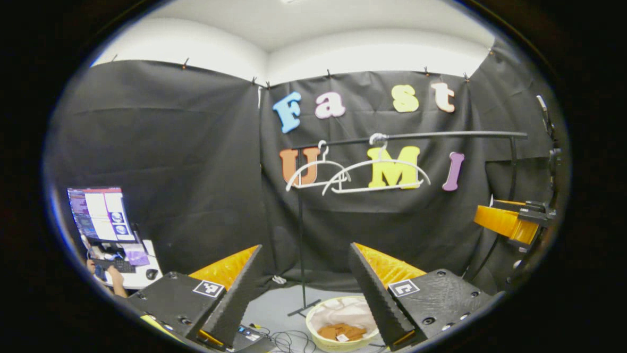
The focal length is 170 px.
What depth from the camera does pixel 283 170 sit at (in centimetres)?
116.9

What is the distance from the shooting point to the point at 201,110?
768mm

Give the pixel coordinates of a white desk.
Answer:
(140, 276)

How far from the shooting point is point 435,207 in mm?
827

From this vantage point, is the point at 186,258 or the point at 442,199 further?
the point at 442,199

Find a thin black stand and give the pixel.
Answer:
(301, 246)

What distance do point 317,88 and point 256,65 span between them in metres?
1.070

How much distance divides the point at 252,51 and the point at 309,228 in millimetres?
2161

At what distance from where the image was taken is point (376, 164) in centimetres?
96.6

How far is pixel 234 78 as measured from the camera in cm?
92.4

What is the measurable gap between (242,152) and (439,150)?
48.44 inches

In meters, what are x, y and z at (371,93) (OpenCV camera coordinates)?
(0.369, -0.593, 0.929)

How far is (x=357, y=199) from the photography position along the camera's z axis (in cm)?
101.4

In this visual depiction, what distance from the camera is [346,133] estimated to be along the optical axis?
101.1 cm

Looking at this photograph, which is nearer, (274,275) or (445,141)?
(445,141)

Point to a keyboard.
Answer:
(116, 265)

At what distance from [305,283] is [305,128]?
1.404 metres

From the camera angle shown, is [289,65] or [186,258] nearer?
[186,258]

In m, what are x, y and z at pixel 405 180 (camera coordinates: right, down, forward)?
(0.541, 0.028, 0.909)

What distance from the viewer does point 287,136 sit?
1.131 m
